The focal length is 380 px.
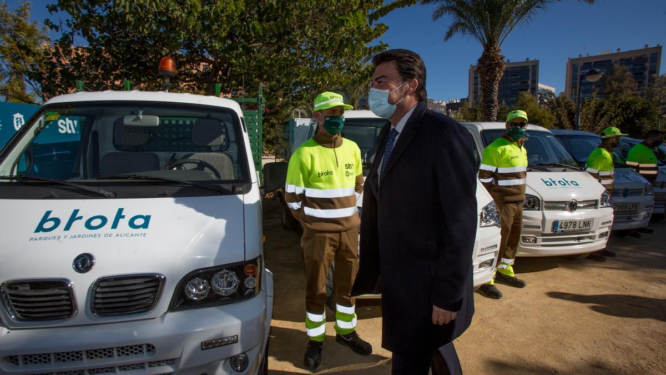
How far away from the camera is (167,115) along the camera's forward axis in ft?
10.3

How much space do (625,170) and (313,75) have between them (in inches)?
244

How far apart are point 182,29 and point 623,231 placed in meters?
8.81

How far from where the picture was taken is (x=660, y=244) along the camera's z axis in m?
6.49

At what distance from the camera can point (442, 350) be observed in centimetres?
202

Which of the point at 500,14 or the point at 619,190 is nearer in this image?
the point at 619,190

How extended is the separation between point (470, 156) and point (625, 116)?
25.4 meters

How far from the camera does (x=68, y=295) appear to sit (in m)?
1.84

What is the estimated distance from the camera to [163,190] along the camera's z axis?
2.45m

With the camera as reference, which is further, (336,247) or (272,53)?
(272,53)

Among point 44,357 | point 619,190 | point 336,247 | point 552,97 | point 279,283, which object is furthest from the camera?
point 552,97

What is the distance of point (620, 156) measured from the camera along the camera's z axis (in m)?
8.70

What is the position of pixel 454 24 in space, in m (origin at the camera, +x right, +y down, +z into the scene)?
(4.58, -6.11, 14.14)

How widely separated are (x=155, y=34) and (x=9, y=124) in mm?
2720

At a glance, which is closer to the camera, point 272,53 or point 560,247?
point 560,247

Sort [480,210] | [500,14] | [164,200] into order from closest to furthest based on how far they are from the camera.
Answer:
[164,200] → [480,210] → [500,14]

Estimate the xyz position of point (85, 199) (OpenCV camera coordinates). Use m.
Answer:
(-1.50, 0.07, 2.28)

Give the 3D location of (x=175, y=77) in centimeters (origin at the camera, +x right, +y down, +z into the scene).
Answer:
(-367, -256, 875)

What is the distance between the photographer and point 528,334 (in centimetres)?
348

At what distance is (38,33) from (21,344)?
15390 mm

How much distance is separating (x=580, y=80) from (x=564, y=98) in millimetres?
18669

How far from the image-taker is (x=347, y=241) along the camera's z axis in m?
3.00

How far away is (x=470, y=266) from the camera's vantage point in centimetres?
174
